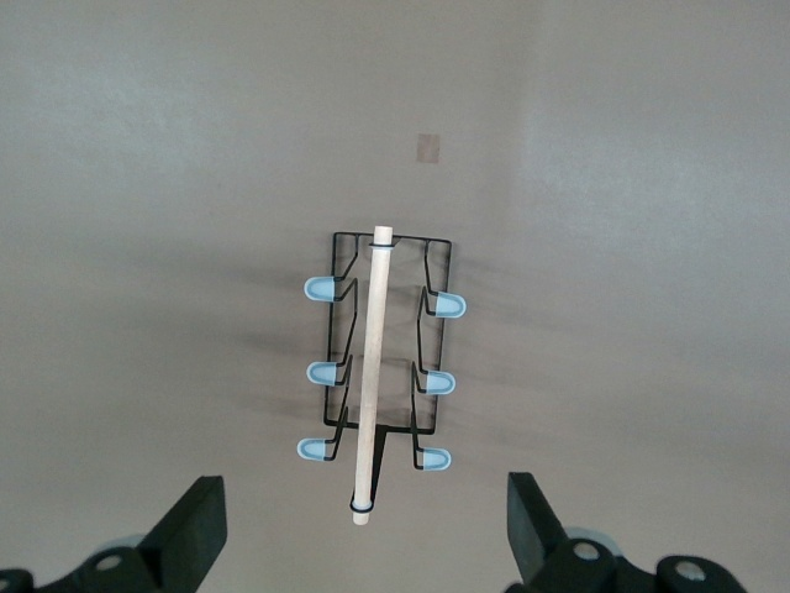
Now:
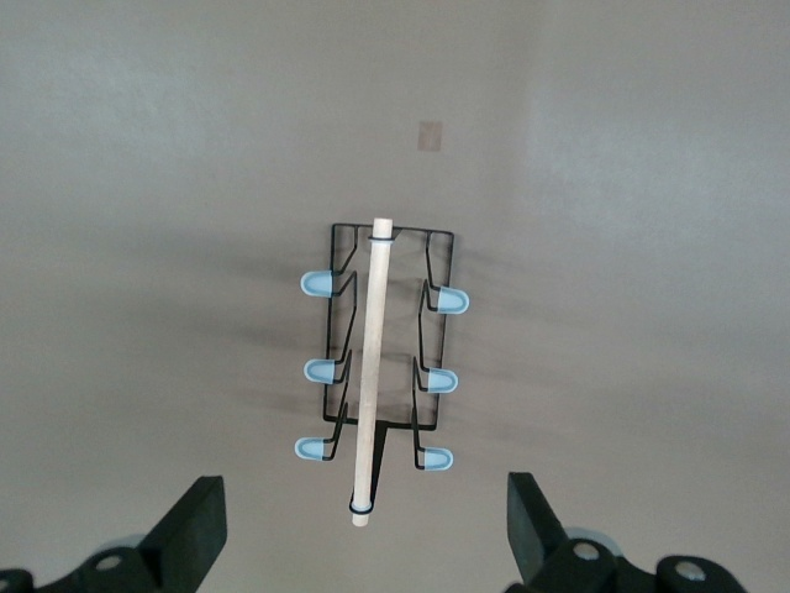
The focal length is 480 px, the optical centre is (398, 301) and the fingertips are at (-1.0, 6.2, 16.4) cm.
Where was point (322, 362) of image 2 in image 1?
[324, 365]
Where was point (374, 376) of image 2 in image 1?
[375, 377]
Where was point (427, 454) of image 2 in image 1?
[426, 454]
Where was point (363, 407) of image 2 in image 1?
[364, 407]
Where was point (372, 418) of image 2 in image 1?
[372, 418]
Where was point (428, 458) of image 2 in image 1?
[427, 459]
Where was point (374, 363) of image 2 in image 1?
[375, 365]
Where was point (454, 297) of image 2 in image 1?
[452, 301]
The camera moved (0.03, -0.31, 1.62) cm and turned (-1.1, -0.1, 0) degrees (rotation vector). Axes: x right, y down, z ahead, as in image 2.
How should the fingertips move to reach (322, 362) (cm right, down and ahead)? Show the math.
Match in image 1: (324, 365)
Lens distortion: small
Without the rotation = (324, 365) rotated by (1.1, 0.1, 0) degrees = (325, 356)
Shift in y = 356 − 362 = -6 px, too small to triangulate
Depth by eye ≈ 39.2 cm
Right of the camera = (x − centre x) × depth ÷ focal length = (322 − 398) × 39.2 ÷ 480 = -6.2 cm
Down from the camera = (y − centre y) × depth ÷ focal length = (362 − 301) × 39.2 ÷ 480 = 5.0 cm
Offset = (right, down, depth) − fingertips = (-6.2, 5.0, 39.2) − (-1.0, 6.2, 16.4) = (-5.2, -1.2, 22.8) cm
Would closing now pinch that exact spot? no
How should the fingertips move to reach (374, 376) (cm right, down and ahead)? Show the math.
Match in image 1: (375, 377)
Lens distortion: small
Without the rotation = (375, 377) rotated by (1.1, 0.1, 0) degrees = (376, 368)
Shift in y = 368 − 376 = -8 px, too small to triangulate
Depth by eye ≈ 36.3 cm
Right of the camera = (x − centre x) × depth ÷ focal length = (374 − 398) × 36.3 ÷ 480 = -1.8 cm
Down from the camera = (y − centre y) × depth ÷ focal length = (376 − 301) × 36.3 ÷ 480 = 5.7 cm
Offset = (right, down, depth) − fingertips = (-1.8, 5.7, 36.3) − (-1.0, 6.2, 16.4) = (-0.8, -0.5, 19.9) cm
Would closing now pinch that exact spot? no
